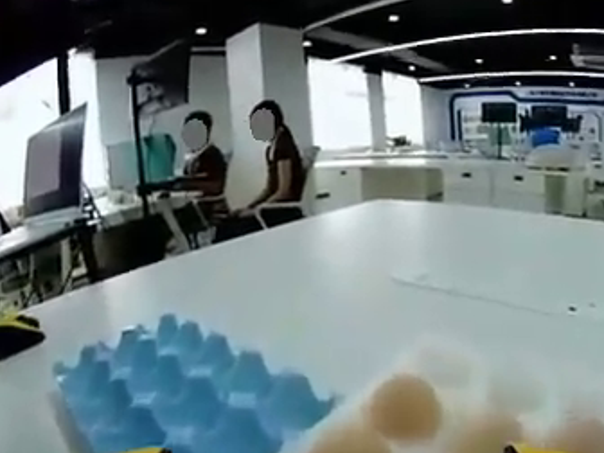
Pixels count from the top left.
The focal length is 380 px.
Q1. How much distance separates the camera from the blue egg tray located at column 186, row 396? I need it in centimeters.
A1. It's 24 centimeters away.

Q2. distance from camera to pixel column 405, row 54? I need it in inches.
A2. About 243 inches from the camera.

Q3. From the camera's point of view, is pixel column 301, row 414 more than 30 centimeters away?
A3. no

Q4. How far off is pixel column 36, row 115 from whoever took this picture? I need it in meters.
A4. Pixel column 36, row 115 sits about 3.56 meters away.

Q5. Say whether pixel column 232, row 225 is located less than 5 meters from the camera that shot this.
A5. yes

